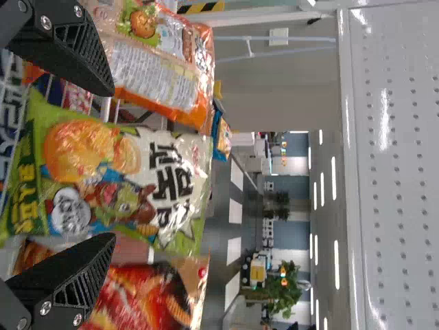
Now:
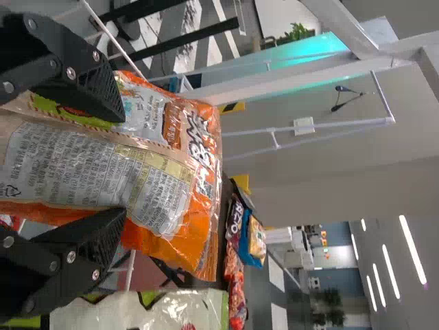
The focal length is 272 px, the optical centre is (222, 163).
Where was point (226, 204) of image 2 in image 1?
hidden
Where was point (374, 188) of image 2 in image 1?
[329, 104]
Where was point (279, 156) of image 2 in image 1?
[252, 65]
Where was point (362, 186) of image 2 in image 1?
[320, 101]
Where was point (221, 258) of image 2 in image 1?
hidden
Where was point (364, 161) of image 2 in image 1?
[325, 78]
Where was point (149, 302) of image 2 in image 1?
[176, 136]
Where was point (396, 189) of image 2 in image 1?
hidden
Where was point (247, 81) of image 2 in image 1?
[234, 14]
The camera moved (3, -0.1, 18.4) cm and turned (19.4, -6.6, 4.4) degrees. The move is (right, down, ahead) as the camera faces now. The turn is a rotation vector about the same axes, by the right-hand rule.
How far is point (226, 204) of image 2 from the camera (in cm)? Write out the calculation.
In image 1: hidden, so can't triangulate
Depth ≈ 131.5 cm
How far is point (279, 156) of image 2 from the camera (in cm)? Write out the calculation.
In image 1: (252, 65)
Lens distortion: small
Without the rotation = (252, 65) rotated by (-19.4, 6.6, -4.4) degrees = (278, 157)
Parallax in x = 278 − 279 = -1 px, too small to triangulate
Depth ≈ 159.6 cm
